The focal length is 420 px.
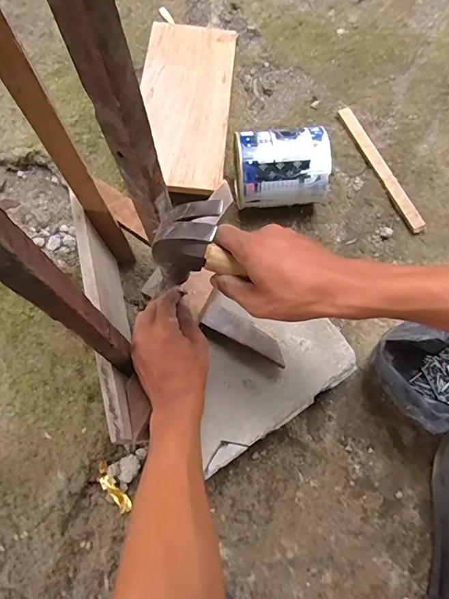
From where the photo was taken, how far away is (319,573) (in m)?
0.51

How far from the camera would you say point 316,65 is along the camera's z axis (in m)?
0.74

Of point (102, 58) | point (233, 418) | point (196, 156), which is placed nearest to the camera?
point (102, 58)

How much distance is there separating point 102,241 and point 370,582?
1.801 feet

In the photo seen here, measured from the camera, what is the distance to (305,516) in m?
0.54

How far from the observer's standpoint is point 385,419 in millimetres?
573

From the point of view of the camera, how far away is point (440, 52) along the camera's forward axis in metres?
0.74

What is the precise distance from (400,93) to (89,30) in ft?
2.20

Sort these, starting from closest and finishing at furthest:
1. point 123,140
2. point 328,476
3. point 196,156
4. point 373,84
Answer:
point 123,140, point 328,476, point 196,156, point 373,84

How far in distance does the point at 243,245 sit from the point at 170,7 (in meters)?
0.67

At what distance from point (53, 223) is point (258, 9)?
0.55m

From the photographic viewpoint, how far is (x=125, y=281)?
0.63 m

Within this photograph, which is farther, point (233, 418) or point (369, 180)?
point (369, 180)

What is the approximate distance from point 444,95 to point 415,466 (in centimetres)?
61.7

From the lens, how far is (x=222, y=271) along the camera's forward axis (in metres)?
0.37

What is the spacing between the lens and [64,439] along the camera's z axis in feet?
1.81

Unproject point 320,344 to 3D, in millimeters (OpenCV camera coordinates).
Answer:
(121, 57, 524)

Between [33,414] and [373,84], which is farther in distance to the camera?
[373,84]

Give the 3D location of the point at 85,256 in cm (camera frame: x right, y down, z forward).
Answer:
(-15.9, -5.0, 47.5)

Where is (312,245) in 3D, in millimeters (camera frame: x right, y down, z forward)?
(70, -43, 332)

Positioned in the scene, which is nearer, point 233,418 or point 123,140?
point 123,140

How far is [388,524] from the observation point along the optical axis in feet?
1.75

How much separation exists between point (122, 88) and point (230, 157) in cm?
45.0
